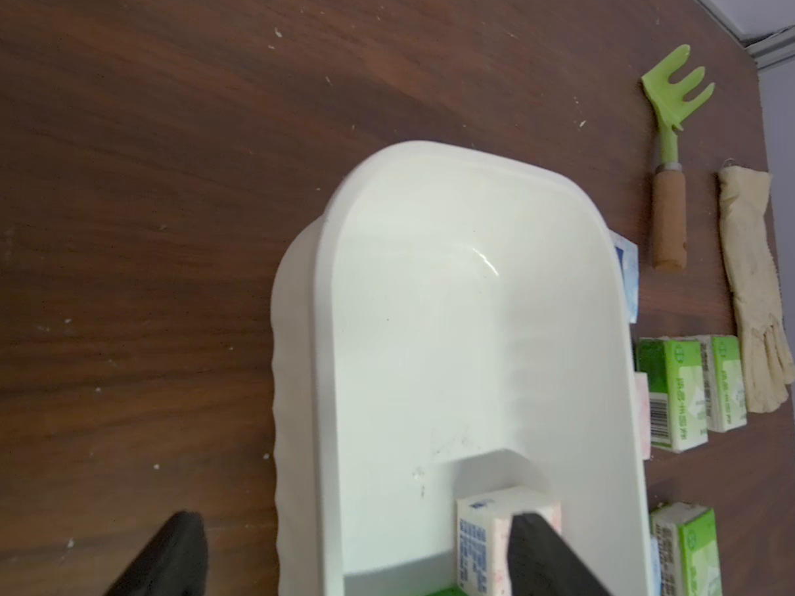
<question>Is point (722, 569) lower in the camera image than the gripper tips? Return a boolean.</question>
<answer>True.</answer>
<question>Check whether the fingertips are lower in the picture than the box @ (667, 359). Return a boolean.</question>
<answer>True.</answer>
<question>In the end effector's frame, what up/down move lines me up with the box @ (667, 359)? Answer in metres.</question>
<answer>The gripper should go 0.113 metres down.</answer>
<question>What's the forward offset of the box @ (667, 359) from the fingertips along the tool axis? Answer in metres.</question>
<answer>About 0.193 metres along the axis.</answer>
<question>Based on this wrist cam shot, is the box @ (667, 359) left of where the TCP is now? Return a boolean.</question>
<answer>False</answer>
